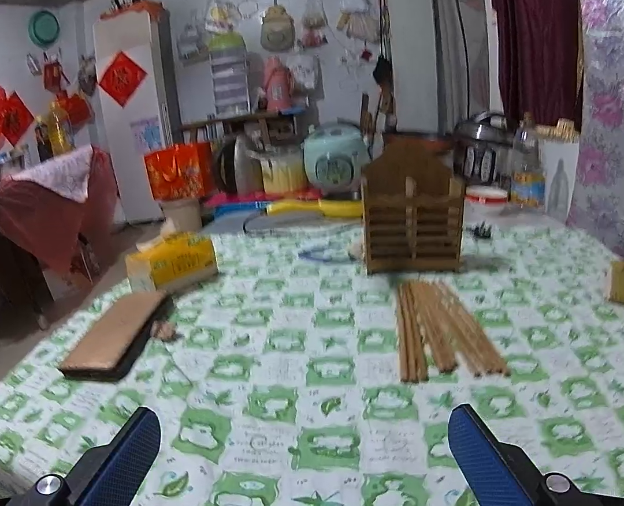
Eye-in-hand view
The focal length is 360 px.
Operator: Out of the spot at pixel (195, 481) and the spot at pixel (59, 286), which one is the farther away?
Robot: spot at pixel (59, 286)
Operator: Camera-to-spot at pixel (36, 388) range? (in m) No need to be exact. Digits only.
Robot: 0.3
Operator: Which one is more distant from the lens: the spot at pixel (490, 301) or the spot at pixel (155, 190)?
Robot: spot at pixel (155, 190)
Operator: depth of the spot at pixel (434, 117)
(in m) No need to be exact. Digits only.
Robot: 2.3
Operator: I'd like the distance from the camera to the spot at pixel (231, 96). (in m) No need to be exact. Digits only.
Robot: 2.2
